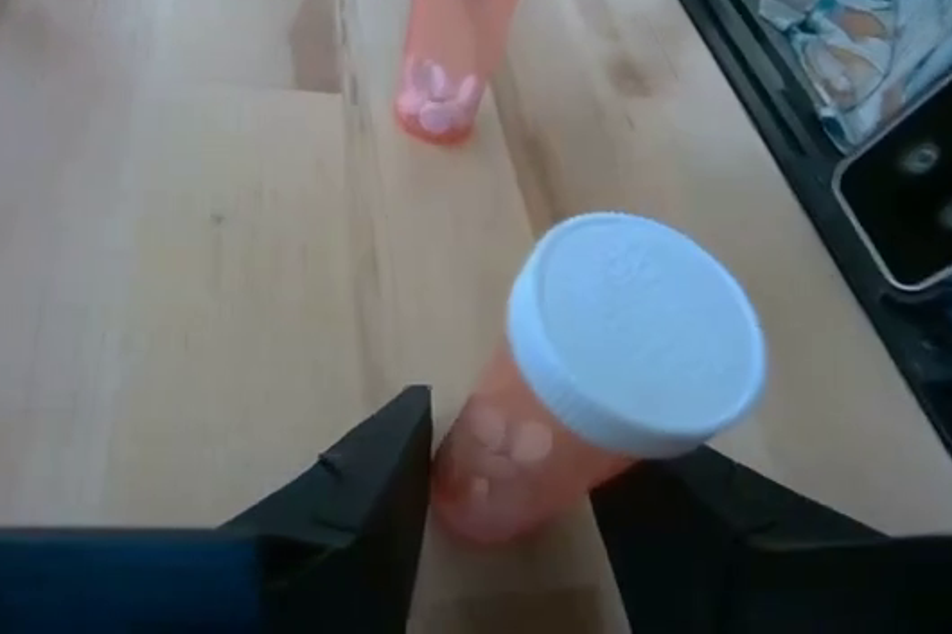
Q1. Which way should the camera pan to bring the salmon-red bottle at x=625, y=372 to the centre of the view, left or right?
A1. right

Q2. Does hugging the right side of the frame give more or less clearance from the salmon-red bottle at x=625, y=372 than hugging the left side?
A2. less

